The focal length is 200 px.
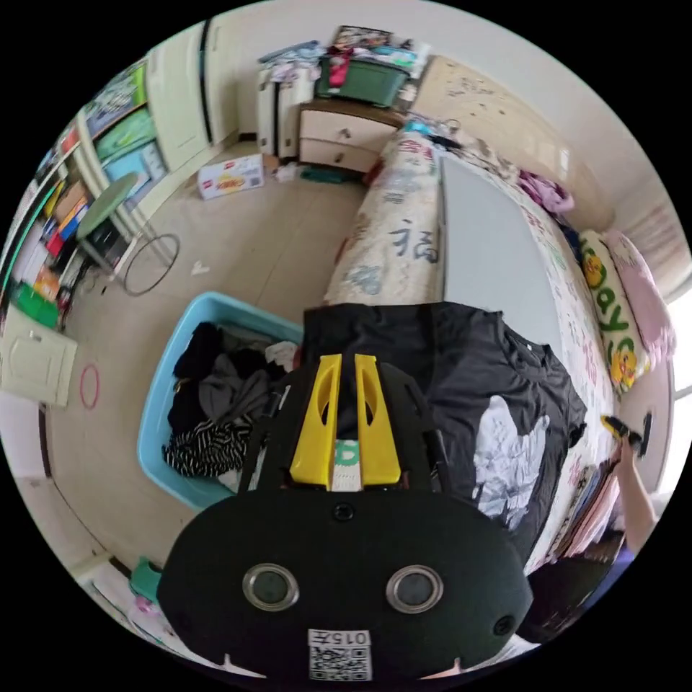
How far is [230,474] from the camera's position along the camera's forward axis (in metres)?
0.450

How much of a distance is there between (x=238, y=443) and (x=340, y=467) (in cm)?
36.4

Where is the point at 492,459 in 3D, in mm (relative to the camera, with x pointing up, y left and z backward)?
(-187, -248, -267)

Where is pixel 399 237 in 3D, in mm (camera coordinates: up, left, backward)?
(242, -108, -385)

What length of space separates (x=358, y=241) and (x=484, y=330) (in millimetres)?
303

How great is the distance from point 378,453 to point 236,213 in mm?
1296

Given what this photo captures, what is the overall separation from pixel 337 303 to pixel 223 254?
2.744 ft

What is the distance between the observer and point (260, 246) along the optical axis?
2.758ft

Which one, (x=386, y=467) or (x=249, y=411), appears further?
(x=249, y=411)

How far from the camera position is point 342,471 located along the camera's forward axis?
247 mm

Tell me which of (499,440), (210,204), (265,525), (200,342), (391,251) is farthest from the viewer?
(210,204)

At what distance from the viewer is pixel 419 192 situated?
0.444 metres

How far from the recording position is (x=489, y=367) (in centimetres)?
30.4

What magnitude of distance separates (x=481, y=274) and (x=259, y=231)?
99.4cm

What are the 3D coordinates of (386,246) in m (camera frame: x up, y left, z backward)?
(0.213, -0.077, -0.376)

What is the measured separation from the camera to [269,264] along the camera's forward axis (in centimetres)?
82.6

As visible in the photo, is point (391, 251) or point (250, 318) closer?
point (391, 251)

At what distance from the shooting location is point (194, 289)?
28.70 inches

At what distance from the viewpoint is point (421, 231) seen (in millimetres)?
401

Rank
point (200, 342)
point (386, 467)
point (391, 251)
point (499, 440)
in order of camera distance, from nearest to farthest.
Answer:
1. point (386, 467)
2. point (499, 440)
3. point (391, 251)
4. point (200, 342)

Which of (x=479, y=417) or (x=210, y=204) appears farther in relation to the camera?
(x=210, y=204)

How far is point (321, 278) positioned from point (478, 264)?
64.5 cm

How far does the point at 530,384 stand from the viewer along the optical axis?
0.320 meters
